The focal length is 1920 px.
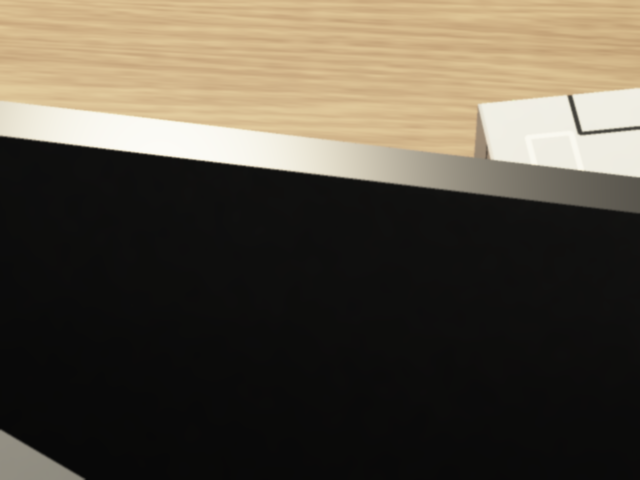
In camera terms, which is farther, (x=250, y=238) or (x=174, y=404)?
(x=174, y=404)

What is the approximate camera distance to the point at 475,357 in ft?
1.28

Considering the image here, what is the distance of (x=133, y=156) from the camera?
1.179 ft

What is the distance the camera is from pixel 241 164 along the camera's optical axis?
356mm

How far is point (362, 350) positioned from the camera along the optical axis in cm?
39.5

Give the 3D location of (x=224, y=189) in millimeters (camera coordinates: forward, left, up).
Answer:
(362, 18, 10)

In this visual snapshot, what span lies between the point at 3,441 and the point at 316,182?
0.243ft

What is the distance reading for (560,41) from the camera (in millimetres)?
612

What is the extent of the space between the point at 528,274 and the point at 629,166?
0.17 meters

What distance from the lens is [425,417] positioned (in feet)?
1.35

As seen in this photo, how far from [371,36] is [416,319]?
24.4 cm

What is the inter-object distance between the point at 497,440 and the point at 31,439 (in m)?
0.11

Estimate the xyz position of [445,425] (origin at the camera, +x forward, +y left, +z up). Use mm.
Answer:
(412, -27, -40)

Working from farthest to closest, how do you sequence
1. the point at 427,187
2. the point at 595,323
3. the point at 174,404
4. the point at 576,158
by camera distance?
the point at 576,158, the point at 174,404, the point at 595,323, the point at 427,187

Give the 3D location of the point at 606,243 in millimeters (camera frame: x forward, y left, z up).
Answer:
(355, -53, -1)

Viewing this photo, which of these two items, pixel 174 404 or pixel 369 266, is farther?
pixel 174 404

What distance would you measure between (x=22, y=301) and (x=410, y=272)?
86mm

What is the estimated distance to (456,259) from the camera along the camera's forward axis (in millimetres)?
367

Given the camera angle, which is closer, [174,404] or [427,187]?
[427,187]

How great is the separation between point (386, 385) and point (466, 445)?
0.03m

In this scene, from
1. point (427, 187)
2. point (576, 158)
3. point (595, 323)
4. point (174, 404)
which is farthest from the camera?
point (576, 158)

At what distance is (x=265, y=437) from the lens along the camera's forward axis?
0.43 m

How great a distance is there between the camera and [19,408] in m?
0.44
